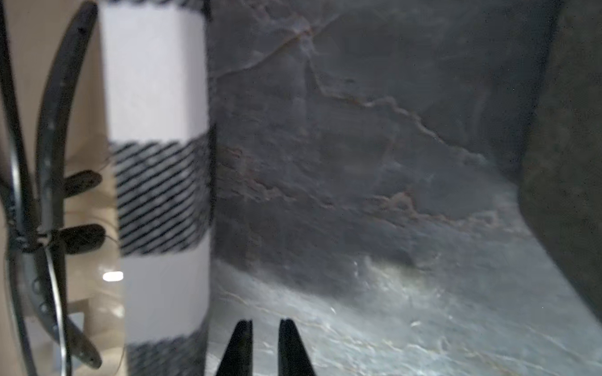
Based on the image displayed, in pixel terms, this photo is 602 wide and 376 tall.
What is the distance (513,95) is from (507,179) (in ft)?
0.067

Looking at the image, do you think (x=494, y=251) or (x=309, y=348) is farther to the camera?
(x=309, y=348)

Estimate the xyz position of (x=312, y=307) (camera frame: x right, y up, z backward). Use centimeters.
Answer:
(0.3, -4.0, -11.2)

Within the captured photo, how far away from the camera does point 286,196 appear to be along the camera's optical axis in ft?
0.318

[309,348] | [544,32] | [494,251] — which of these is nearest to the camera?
[544,32]

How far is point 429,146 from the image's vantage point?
8.6 centimetres

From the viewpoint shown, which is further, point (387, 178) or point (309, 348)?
point (309, 348)

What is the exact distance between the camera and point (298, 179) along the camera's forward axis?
0.094 meters

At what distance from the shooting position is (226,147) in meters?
0.093

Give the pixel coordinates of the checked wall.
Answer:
[155,71]

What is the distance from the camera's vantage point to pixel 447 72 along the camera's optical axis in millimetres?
79

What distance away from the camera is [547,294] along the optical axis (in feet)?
0.321

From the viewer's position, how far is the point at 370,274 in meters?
0.103

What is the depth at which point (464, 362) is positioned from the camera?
111 mm

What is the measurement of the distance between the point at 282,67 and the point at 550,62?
0.063m

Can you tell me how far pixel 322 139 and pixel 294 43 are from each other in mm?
26

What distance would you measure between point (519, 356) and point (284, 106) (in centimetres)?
10.3

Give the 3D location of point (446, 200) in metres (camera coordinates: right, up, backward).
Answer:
(0.040, -0.003, -0.091)
